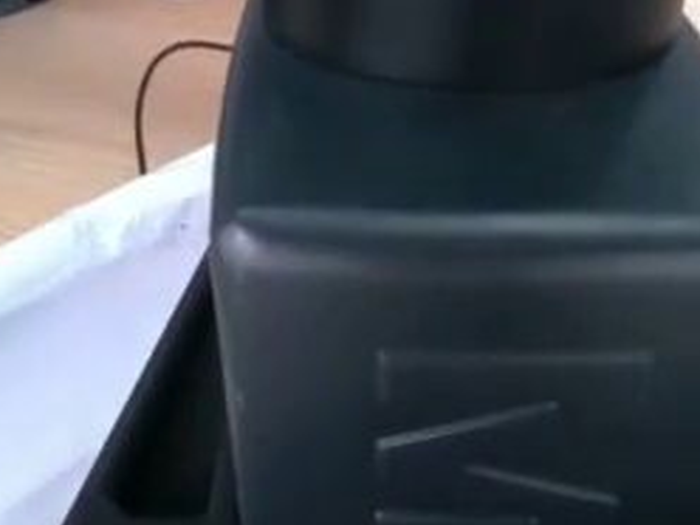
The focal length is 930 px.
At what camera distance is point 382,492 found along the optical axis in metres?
0.064

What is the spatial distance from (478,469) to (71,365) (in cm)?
8.8

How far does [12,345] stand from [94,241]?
0.71 inches

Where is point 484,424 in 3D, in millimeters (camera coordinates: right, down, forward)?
(9, 11, 61)

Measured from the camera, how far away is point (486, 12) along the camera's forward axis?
0.199 feet

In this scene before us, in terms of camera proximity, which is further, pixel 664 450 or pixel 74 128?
pixel 74 128

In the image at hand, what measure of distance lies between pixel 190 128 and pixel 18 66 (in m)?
0.110

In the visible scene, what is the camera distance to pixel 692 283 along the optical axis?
0.179 feet

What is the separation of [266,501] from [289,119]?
0.027 meters

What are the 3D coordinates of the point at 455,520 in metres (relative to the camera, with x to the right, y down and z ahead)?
(0.008, 0.019, 0.066)

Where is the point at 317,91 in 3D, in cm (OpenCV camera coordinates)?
(-0.2, -1.2, 6.5)

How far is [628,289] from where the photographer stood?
0.179 ft

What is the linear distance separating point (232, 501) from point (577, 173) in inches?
1.68

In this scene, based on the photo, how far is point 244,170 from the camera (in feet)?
0.190

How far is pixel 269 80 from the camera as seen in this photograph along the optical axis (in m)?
0.067

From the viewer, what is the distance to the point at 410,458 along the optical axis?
0.062 metres

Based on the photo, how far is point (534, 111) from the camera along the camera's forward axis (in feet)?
0.206

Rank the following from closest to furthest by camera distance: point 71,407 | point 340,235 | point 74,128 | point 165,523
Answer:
point 340,235 < point 165,523 < point 71,407 < point 74,128

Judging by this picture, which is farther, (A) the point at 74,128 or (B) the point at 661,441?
(A) the point at 74,128

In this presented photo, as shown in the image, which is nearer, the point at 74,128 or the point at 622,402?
the point at 622,402

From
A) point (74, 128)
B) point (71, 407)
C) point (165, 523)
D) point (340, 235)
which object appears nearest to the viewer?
point (340, 235)

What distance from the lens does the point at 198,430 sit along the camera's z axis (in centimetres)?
8.9

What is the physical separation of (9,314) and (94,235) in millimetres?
15
